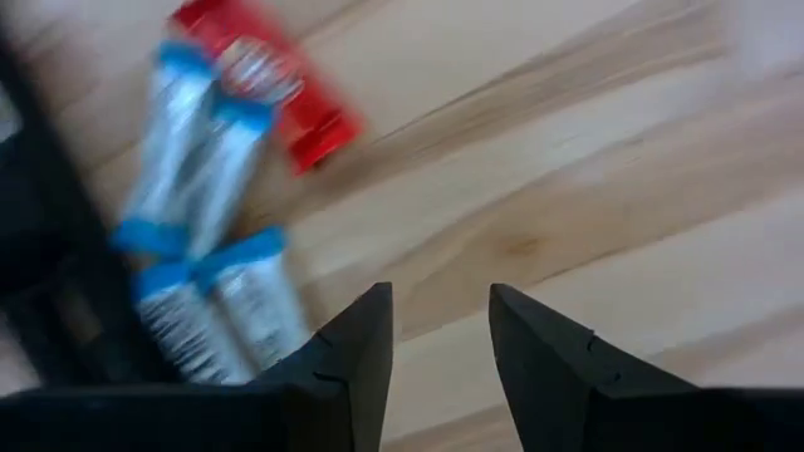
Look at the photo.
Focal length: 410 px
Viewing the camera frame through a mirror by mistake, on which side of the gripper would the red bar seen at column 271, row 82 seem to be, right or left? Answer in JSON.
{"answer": "right"}

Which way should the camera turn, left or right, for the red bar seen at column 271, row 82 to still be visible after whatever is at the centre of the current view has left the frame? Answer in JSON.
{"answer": "left"}

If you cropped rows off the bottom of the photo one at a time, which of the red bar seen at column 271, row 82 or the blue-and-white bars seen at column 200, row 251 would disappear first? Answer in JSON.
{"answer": "the blue-and-white bars"}

